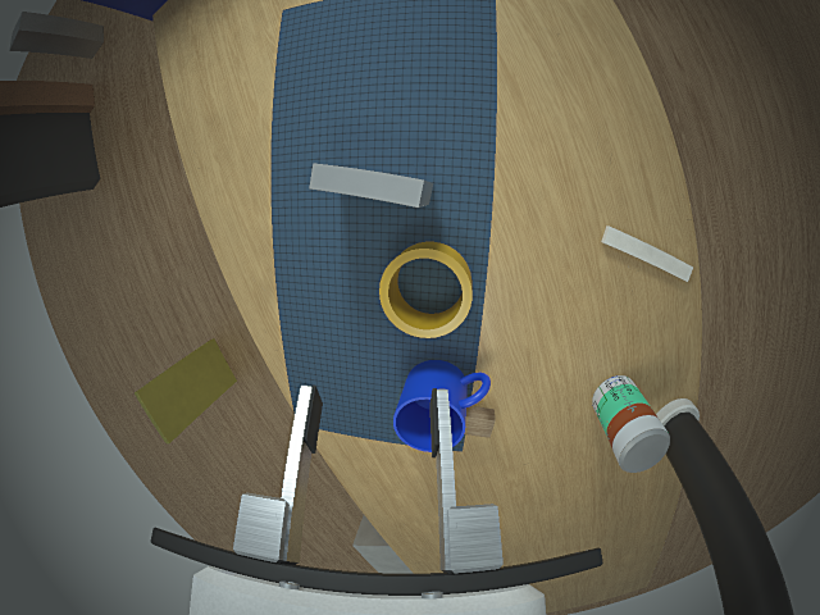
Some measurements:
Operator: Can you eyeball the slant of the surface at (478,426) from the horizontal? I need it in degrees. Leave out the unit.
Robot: 1
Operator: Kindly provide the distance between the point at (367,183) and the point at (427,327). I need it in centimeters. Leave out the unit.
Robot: 16.1
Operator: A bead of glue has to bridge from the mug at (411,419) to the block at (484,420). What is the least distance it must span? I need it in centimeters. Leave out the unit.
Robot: 0.7
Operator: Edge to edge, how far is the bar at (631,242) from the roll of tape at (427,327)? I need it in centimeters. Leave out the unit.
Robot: 15.7
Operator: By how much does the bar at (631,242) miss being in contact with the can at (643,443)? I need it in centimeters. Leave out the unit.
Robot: 14.6
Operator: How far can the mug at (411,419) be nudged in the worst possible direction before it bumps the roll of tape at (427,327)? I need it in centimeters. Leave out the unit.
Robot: 5.2
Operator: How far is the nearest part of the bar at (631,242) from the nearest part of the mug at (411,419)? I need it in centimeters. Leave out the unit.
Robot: 20.0
